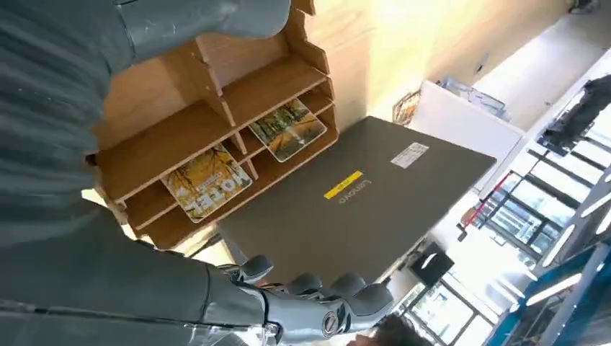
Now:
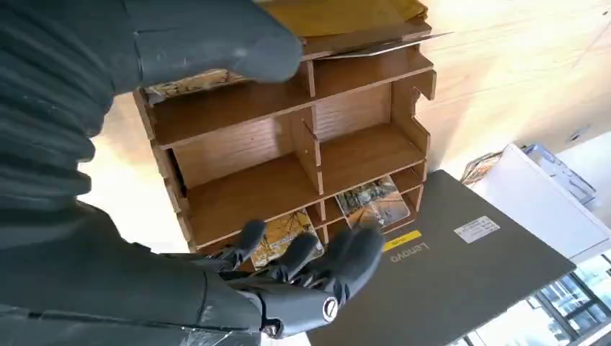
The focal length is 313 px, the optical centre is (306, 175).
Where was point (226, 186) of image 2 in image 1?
[136, 143]
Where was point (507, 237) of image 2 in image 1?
[437, 154]
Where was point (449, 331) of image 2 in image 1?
[404, 244]
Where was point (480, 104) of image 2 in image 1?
[381, 41]
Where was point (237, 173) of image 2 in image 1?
[146, 130]
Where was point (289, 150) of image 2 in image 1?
[196, 98]
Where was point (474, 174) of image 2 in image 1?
[402, 117]
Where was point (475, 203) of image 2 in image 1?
[404, 134]
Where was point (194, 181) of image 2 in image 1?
[99, 146]
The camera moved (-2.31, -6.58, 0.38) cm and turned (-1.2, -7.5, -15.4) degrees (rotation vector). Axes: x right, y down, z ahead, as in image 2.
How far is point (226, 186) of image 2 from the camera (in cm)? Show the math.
In image 1: (136, 143)
Lens distortion: small
Without the rotation = (136, 143) rotated by (1.2, 7.5, 15.4) degrees = (199, 102)
Shift in y = 102 − 186 = -84 px
Pixels from centre = 102 − 175 = -73 px
Depth = (focal length × move down − pixels from centre × move ahead) / shift = (313 × (-6.58) − (-73) × 0.38) / (-84) = (-2059.54 − (-27.74)) / (-84) = -2031.8 / (-84) = 24.2 cm
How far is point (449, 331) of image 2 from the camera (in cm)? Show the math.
In image 1: (404, 244)
Lens distortion: small
Without the rotation = (404, 244) rotated by (1.2, 7.5, 15.4) degrees = (428, 270)
Shift in y = 270 − 331 = -61 px
Pixels from centre = 270 − 175 = 95 px
Depth = (focal length × move down − pixels from centre × move ahead) / shift = (313 × (-6.58) − 95 × 0.38) / (-61) = (-2059.54 − 36.1) / (-61) = -2095.64 / (-61) = 34.4 cm
